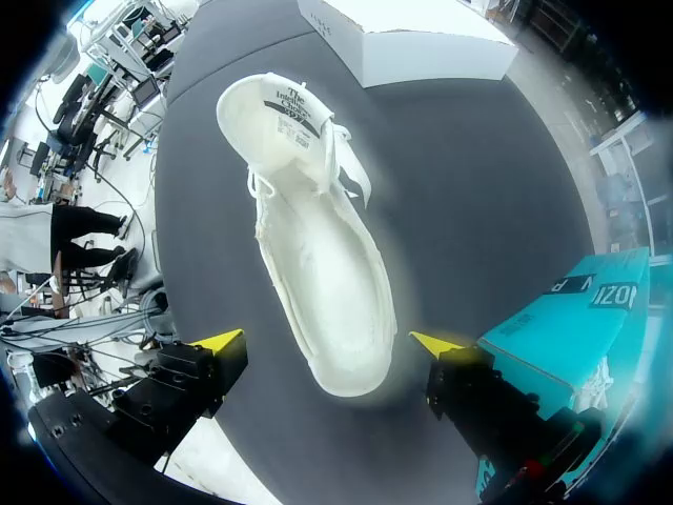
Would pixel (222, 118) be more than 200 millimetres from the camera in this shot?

No

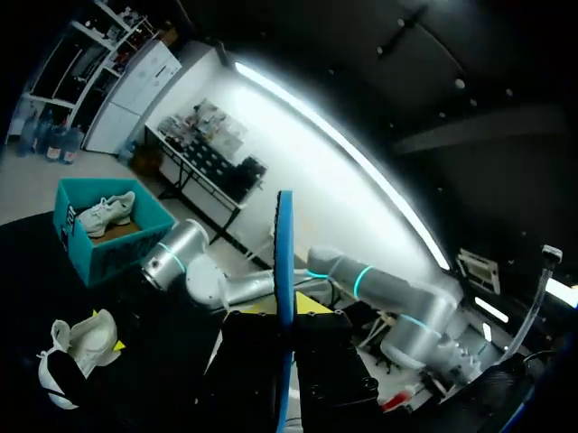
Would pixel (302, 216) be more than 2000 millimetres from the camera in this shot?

Yes

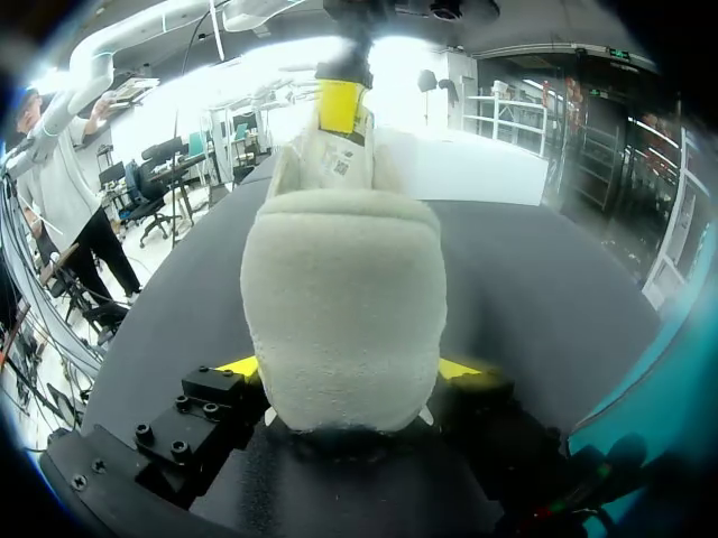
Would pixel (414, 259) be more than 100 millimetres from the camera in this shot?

No

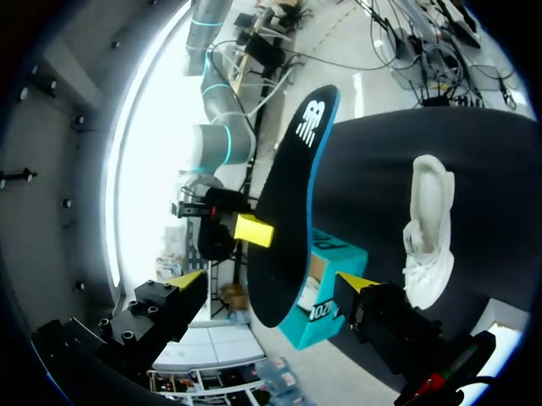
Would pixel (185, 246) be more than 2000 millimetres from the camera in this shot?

Yes

